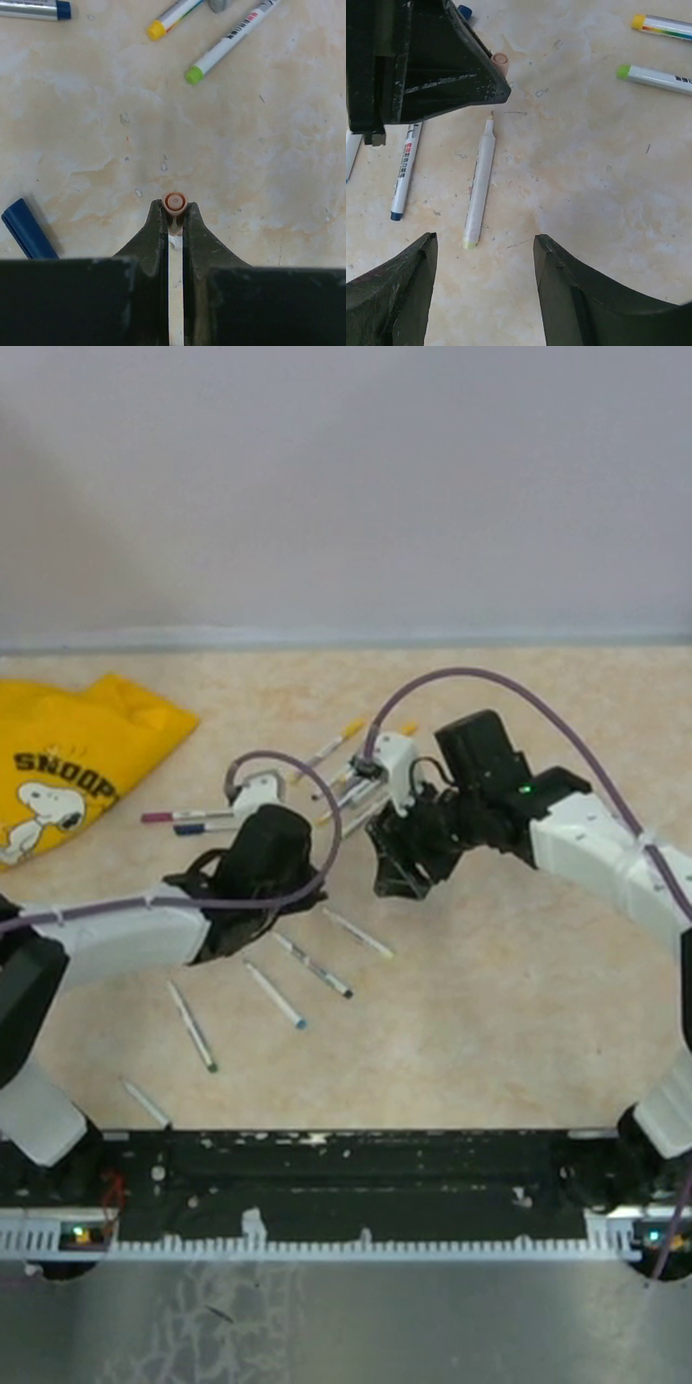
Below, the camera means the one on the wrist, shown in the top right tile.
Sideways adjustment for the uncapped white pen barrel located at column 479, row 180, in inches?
0.3 inches left
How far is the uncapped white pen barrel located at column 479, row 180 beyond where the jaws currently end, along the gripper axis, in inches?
3.7 inches
